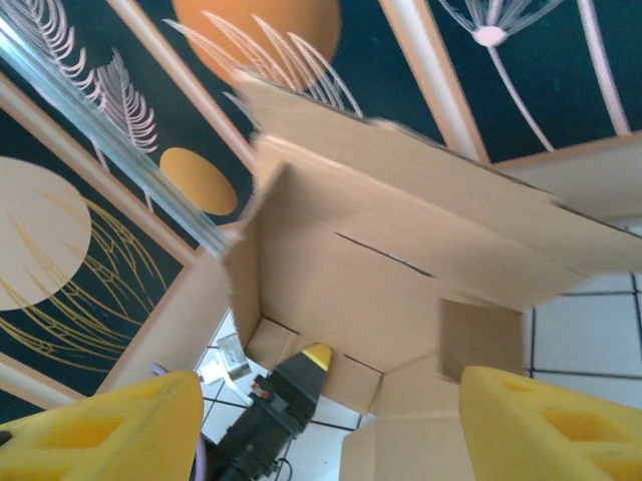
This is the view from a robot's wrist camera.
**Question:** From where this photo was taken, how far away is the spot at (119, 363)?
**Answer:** ~29.5 inches

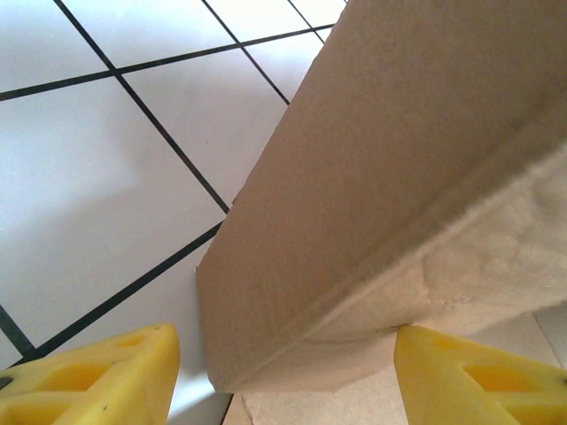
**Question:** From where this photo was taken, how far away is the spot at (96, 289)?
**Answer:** ~5.3 inches

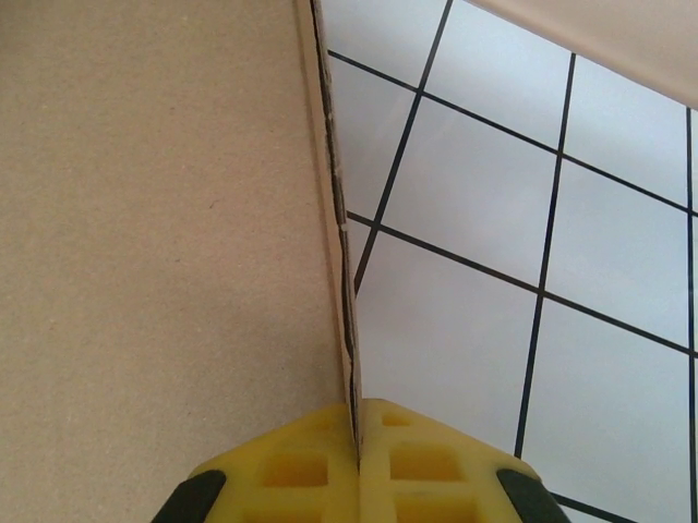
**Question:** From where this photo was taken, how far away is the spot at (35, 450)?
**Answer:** ~5.8 inches

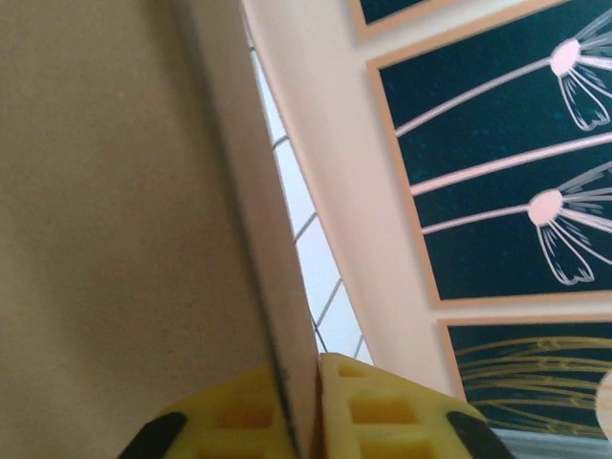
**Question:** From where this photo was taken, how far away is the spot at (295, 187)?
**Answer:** ~17.2 inches

